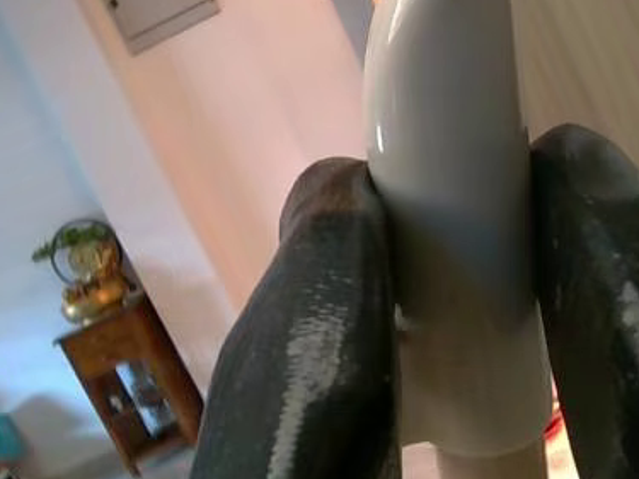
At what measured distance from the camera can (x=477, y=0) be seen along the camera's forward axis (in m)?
0.07

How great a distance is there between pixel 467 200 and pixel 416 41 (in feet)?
0.07

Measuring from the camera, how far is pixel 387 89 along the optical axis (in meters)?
0.08

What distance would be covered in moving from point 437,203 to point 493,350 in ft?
0.08

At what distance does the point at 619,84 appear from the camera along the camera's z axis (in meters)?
0.91

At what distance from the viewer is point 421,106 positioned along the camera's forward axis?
77mm

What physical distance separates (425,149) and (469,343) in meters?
0.03

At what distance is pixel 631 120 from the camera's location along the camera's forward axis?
914 millimetres

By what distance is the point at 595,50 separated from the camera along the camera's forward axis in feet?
2.97

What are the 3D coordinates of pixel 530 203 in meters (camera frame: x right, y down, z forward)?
(0.027, -0.005, 0.084)

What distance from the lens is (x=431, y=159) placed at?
0.259 ft

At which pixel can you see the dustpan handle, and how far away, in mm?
[450,159], 79 mm

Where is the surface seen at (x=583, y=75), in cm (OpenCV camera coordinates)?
(36.7, -22.7, 91.3)

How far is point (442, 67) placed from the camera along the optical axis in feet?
0.24
